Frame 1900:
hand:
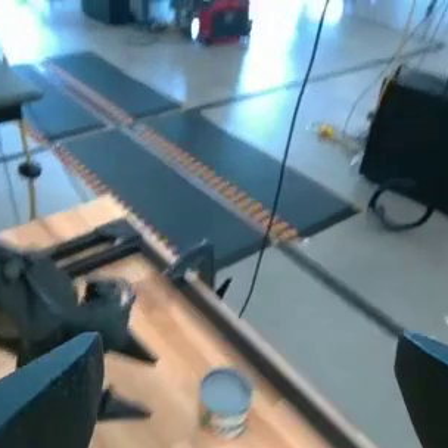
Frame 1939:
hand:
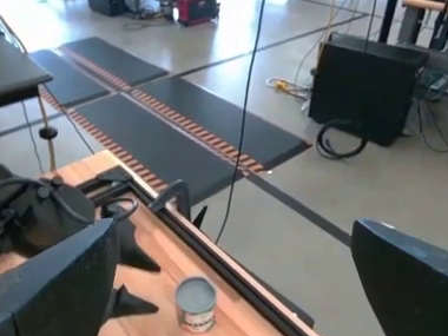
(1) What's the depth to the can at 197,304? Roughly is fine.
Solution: roughly 562 mm
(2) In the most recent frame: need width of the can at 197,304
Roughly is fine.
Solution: roughly 59 mm
